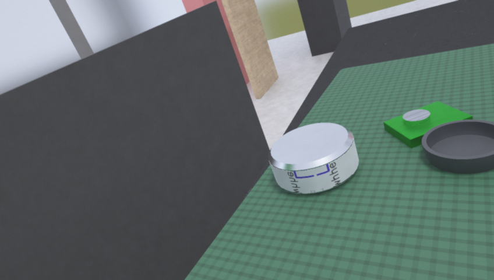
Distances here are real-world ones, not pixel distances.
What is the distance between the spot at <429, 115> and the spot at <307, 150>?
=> 13 centimeters
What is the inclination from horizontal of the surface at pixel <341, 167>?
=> 90°
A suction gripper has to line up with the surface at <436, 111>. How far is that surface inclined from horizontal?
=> 0°
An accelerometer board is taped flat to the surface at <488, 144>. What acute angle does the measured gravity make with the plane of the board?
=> 90°
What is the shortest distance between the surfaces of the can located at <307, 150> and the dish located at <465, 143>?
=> 6 centimeters
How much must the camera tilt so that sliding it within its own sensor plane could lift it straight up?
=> 24°
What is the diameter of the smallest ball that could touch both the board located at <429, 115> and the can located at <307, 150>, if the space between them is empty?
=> 5 centimeters
